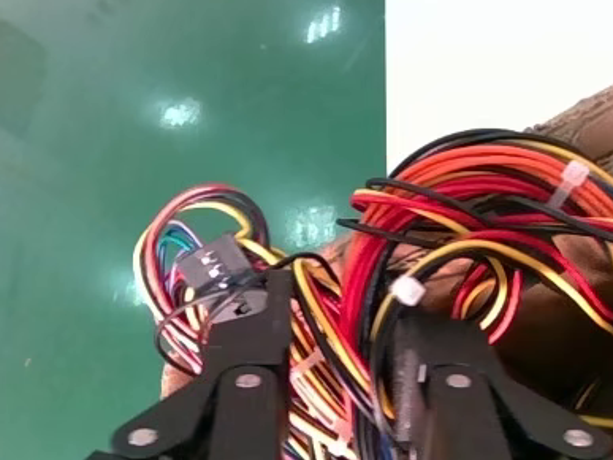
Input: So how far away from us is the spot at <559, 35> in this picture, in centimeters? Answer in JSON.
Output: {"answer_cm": 55.2}
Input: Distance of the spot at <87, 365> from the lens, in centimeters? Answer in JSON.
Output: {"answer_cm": 221.1}
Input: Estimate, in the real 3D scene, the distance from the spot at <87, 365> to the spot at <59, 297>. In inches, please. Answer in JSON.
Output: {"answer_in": 14.1}
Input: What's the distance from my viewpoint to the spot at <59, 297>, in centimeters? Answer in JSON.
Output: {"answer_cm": 245.2}
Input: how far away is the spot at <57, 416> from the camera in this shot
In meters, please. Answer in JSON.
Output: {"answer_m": 2.198}
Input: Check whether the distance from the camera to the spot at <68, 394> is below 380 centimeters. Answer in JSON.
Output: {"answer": true}
